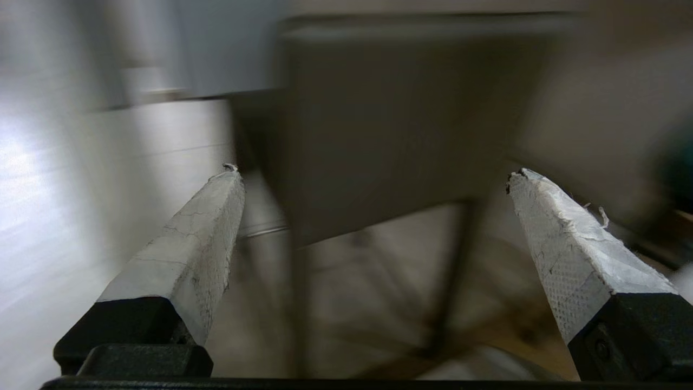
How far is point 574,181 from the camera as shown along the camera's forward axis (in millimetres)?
1439

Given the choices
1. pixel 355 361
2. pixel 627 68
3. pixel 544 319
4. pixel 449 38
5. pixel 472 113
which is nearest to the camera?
pixel 449 38

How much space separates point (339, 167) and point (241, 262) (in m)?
0.83

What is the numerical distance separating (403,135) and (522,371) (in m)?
0.79

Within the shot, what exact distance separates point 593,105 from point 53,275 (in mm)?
1882

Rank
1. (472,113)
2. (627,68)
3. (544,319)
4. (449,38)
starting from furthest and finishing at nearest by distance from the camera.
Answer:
(627,68) → (544,319) → (472,113) → (449,38)

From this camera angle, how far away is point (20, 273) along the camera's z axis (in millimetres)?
990

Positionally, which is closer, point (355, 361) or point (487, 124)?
point (487, 124)

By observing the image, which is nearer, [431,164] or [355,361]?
[431,164]

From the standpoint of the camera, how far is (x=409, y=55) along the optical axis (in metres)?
0.31

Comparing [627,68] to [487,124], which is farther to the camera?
[627,68]

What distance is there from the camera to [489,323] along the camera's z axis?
3.207ft

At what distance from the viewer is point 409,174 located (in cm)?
40.7

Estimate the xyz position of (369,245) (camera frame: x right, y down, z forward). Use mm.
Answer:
(77, 155, 1192)

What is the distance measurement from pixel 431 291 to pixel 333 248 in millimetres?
342

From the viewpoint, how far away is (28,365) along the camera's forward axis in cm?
79.3

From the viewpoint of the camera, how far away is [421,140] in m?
0.38

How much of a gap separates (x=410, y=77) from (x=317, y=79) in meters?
0.09

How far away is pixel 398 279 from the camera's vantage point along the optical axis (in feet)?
3.55

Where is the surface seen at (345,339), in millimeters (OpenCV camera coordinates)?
(-2, 362, 905)

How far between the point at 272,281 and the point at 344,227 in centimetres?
69.3

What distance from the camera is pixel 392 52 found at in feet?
1.01

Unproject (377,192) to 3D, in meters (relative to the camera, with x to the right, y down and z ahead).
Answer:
(0.036, -0.009, 0.404)
